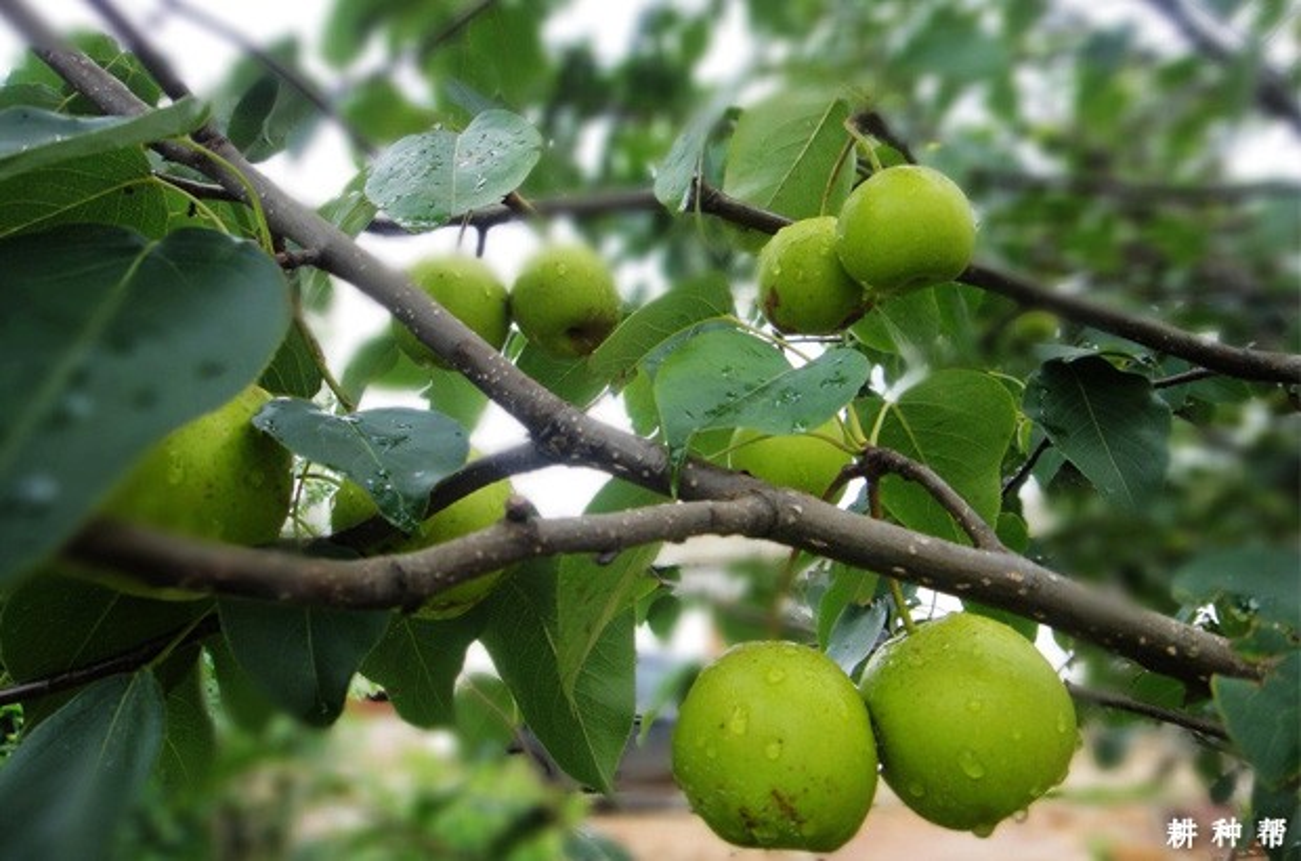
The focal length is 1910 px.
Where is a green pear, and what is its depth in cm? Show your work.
Position in the image: (206, 488)
Endpoints: (74, 574), (273, 439)
Size in pixels = sqrt((273 - 74)^2 + (574 - 439)^2) = 240 px
Actual size: about 6.8 cm
Distance = focal length * actual size / size in pixels = 1910 * 6.8 / 240 = 54.1 cm
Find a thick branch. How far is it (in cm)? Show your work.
Position in the image: (609, 456)
Endpoints: (5, 11), (1255, 675)
Size in pixels = sqrt((1255 - 5)^2 + (675 - 11)^2) = 1415 px
Actual size: about 39.0 cm
Distance = focal length * actual size / size in pixels = 1910 * 39.0 / 1415 = 52.6 cm
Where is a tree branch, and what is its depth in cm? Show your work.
Position in the image: (1062, 305)
Endpoints: (693, 196), (1297, 376)
Size in pixels = sqrt((1297 - 693)^2 + (376 - 196)^2) = 630 px
Actual size: about 22.7 cm
Distance = focal length * actual size / size in pixels = 1910 * 22.7 / 630 = 68.8 cm
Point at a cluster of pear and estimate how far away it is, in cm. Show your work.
Position in the image: (886, 723)
Endpoints: (676, 757), (1071, 710)
Size in pixels = sqrt((1071 - 676)^2 + (757 - 710)^2) = 398 px
Actual size: about 11.8 cm
Distance = focal length * actual size / size in pixels = 1910 * 11.8 / 398 = 56.6 cm
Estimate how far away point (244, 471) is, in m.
0.55
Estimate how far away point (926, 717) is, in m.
0.57
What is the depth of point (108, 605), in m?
0.61
